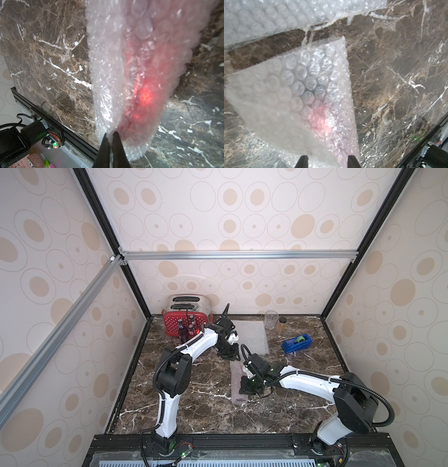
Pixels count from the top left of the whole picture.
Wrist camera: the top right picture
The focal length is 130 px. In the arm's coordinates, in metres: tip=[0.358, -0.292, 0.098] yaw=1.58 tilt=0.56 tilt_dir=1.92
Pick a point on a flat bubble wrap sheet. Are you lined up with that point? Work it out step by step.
Flat bubble wrap sheet: pixel (243, 3)
Going straight down, the gripper lands at: (294, 114)
Error right in the picture ≈ -0.036 m
Error up in the picture ≈ 0.110 m
Picture right, in the arm's axes = (cos(yaw), sin(yaw)) = (cos(1.58), sin(1.58)) = (-0.009, 1.000)
Picture up, in the arm's axes = (-sin(yaw), cos(yaw)) = (-1.000, -0.009)
Move = error right * picture right + error up * picture up = -0.036 * (-0.009, 1.000) + 0.110 * (-1.000, -0.009) = (-0.110, -0.037) m
New position = tip + move = (0.358, -0.292) + (-0.110, -0.037) = (0.248, -0.329) m
Length of the move = sqrt((-0.110)^2 + (-0.037)^2) = 0.116 m
Lined up (within 0.02 m)? 0.116 >= 0.02, so no
